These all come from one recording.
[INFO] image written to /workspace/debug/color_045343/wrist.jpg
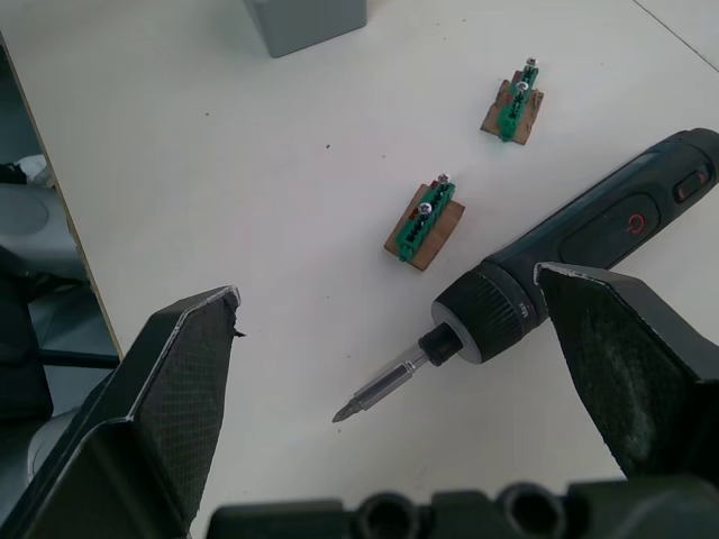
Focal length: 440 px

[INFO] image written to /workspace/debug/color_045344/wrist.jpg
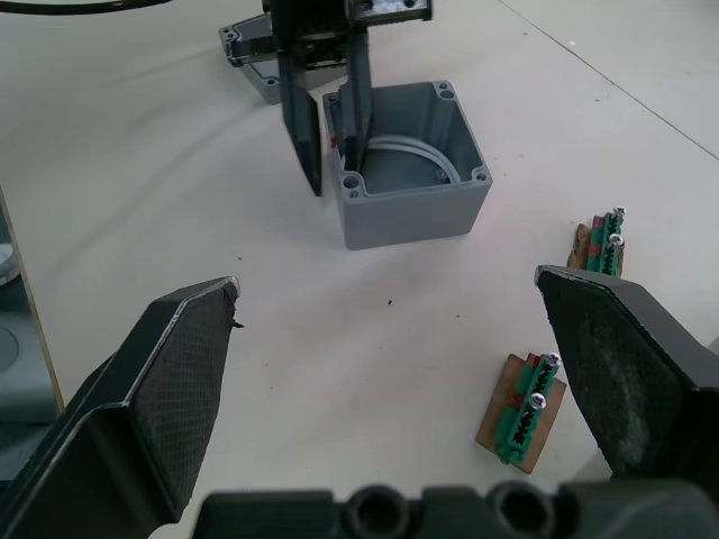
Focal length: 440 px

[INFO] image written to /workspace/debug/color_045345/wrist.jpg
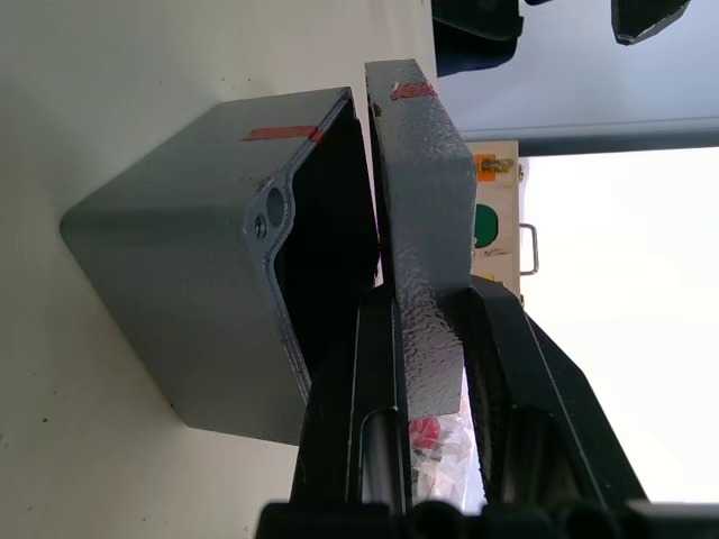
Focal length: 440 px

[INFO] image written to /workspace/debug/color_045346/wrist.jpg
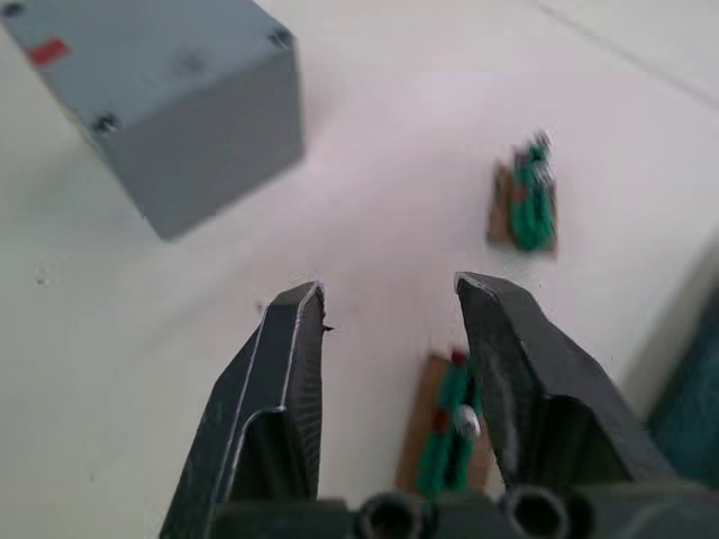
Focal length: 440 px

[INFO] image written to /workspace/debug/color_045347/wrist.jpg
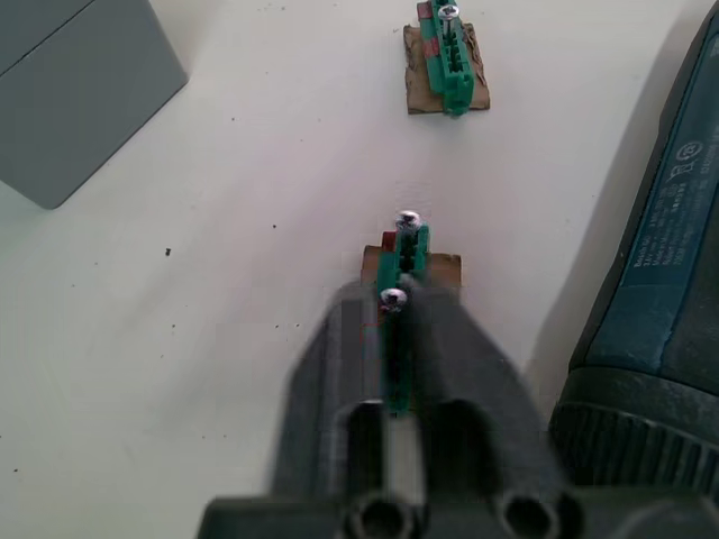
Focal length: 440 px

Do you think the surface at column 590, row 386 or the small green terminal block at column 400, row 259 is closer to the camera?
surface at column 590, row 386

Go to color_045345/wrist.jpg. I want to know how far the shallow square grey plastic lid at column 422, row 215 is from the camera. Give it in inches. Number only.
3.1

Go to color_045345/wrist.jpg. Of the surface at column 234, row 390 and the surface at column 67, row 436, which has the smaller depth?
surface at column 67, row 436

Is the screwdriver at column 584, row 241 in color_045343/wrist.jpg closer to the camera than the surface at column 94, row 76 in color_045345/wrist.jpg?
No

